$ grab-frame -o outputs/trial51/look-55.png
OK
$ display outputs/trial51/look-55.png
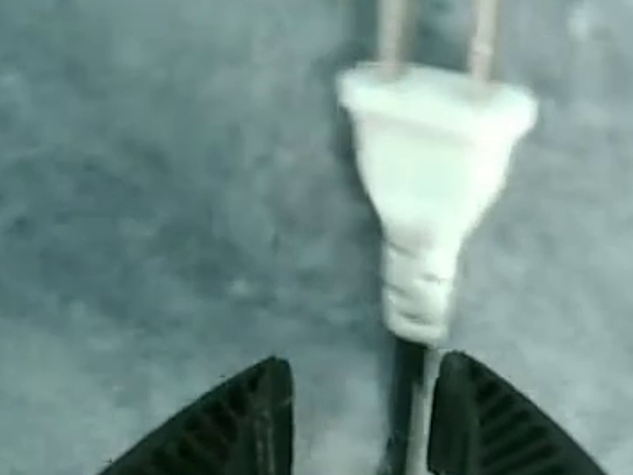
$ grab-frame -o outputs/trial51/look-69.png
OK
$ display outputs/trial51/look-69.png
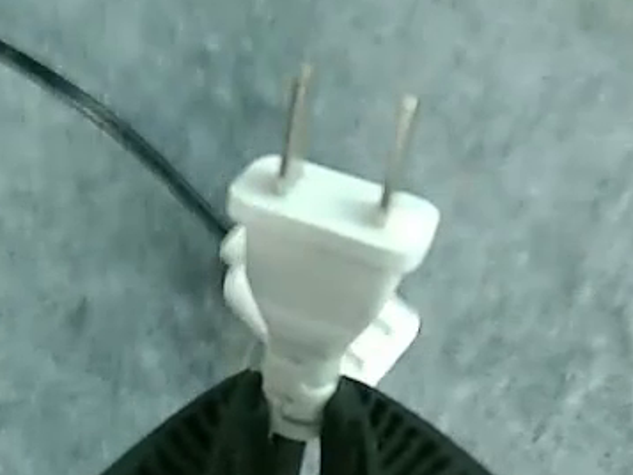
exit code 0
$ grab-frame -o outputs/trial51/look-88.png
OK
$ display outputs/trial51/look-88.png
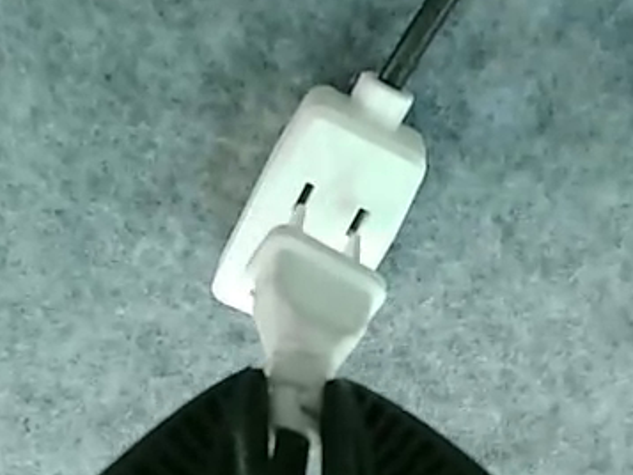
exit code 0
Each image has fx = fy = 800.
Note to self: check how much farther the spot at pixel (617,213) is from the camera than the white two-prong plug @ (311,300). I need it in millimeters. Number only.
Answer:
42
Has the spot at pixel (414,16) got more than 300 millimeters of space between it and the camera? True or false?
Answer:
false
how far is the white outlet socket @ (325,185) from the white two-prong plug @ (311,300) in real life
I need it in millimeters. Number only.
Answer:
33
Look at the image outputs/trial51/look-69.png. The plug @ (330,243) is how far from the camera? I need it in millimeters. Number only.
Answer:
106
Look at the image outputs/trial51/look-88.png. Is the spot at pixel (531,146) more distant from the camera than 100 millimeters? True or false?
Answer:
true
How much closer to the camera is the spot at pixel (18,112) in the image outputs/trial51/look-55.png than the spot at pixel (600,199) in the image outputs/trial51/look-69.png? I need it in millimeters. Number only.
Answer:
120
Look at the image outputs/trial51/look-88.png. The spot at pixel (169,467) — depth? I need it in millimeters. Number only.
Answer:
102
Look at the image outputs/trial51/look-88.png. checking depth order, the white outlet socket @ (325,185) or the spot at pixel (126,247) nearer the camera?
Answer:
white outlet socket @ (325,185)
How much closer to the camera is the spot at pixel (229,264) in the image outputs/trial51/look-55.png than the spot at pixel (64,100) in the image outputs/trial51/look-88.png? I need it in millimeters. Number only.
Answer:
45
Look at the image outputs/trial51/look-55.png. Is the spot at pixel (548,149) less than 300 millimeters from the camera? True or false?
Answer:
true
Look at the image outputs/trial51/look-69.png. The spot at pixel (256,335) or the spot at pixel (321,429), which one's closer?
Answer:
spot at pixel (321,429)
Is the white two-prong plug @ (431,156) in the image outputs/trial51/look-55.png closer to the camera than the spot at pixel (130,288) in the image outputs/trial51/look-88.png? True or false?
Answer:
true
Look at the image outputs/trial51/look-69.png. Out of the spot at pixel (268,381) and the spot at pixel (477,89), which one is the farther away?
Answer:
spot at pixel (477,89)
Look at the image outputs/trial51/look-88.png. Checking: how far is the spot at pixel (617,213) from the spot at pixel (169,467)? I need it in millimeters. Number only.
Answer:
119
